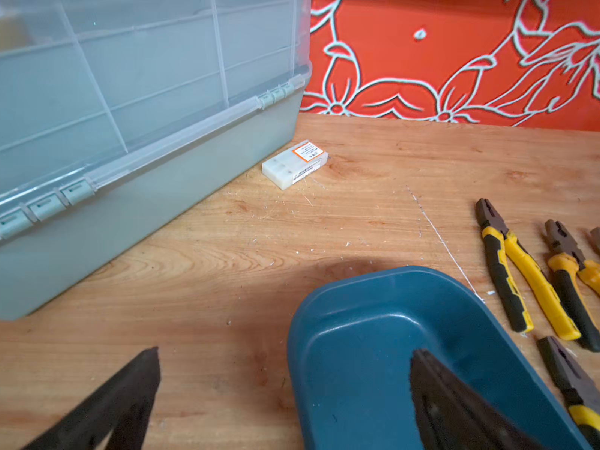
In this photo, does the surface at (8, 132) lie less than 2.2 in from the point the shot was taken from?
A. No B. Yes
A.
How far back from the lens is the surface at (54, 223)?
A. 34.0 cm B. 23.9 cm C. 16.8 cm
C.
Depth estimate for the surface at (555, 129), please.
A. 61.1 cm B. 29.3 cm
A.
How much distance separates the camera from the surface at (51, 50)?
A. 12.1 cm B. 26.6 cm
A.
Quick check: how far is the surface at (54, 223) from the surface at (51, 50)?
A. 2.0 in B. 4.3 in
B.
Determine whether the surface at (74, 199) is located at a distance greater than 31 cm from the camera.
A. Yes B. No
B.
